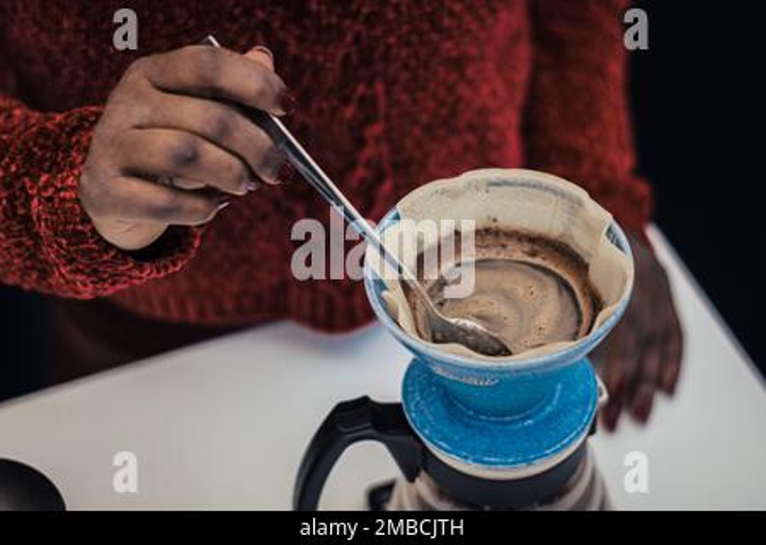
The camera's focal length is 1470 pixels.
Camera distance of the metal spoon seen at (351, 213)?

It's roughly 60.3 cm from the lens.

The spot at (419, 239) is less than 100 cm from camera, true?

yes

How far away does the spot at (176, 7) sit from the point where this was shot?

It's roughly 70.9 cm from the lens.

Estimate the distance between the camera and the spot at (533, 2).

That's 90.0 cm.

the depth at the spot at (440, 395)?

Somewhere near 62.3 cm.

